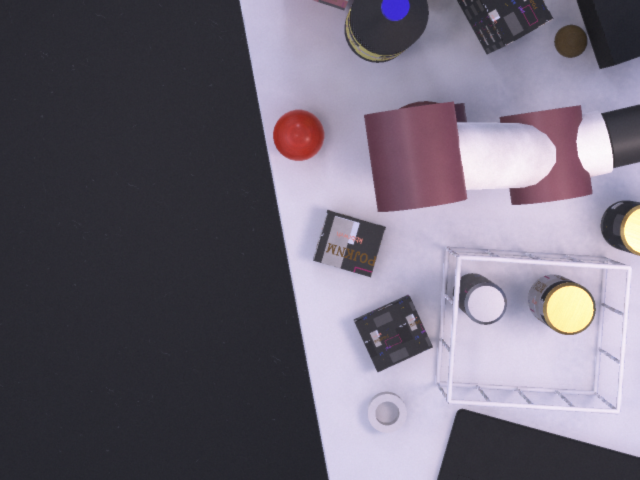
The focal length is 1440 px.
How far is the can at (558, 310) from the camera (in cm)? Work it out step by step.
Actual size ≈ 6.5 cm
Edge pixels: (550, 327), (573, 281)
Size in pixels = √((573 - 550)² + (327 - 281)²) = 51 px
Distance = focal length · actual size / size in pixels = 1440 · 6.5 / 51 = 183.5 cm
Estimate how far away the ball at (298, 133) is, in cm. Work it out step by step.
Actual size ≈ 6.4 cm
Edge pixels: (298, 110), (298, 160)
Size in pixels = 160 - 110 = 50 px
Distance = focal length · actual size / size in pixels = 1440 · 6.4 / 50 = 184.3 cm
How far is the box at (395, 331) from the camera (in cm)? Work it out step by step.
Actual size ≈ 7.8 cm
Edge pixels: (366, 345), (420, 320)
Size in pixels = √((420 - 366)² + (345 - 320)²) = 60 px
Distance = focal length · actual size / size in pixels = 1440 · 7.8 / 60 = 187.2 cm
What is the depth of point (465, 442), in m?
1.908
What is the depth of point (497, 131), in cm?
158.5
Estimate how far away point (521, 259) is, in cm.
176.5
